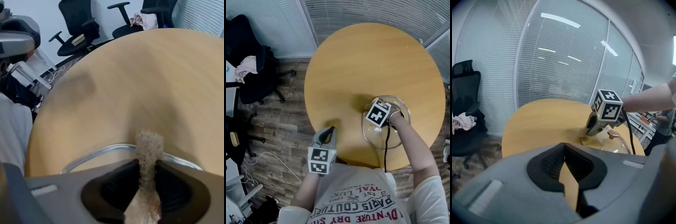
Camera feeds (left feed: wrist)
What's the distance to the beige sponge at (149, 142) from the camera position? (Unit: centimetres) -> Approximately 10 centimetres
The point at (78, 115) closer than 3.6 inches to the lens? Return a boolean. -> False
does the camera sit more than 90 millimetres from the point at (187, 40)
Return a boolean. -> True
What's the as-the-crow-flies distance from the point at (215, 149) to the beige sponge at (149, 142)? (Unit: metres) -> Approximately 0.12 metres
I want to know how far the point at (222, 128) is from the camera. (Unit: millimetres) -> Approximately 87 millimetres
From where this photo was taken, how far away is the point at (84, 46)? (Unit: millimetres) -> Approximately 1050 millimetres
